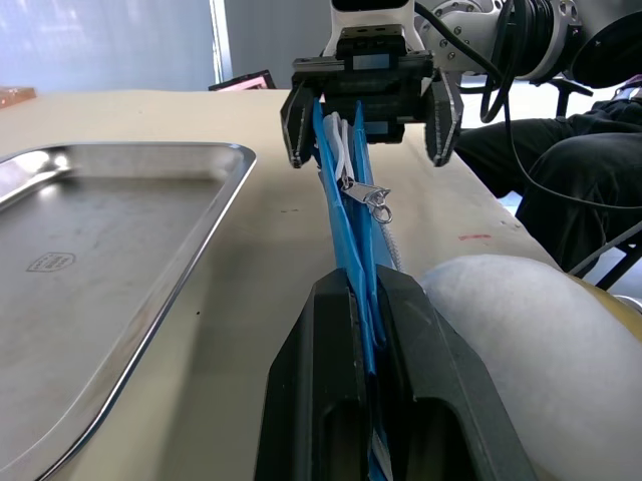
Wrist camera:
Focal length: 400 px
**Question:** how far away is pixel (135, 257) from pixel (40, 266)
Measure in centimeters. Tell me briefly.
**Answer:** The segment joining pixel (40, 266) and pixel (135, 257) has a length of 5.6 cm.

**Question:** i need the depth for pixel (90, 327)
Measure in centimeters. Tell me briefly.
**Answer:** The depth of pixel (90, 327) is 18.5 cm.

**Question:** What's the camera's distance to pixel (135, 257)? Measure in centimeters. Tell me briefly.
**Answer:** The z-distance from the camera to pixel (135, 257) is 23.5 cm.

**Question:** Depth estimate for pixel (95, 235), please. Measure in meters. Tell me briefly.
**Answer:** From the lens, pixel (95, 235) is about 0.259 m away.

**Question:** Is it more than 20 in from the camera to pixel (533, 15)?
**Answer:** no

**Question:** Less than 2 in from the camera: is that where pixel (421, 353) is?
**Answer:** no

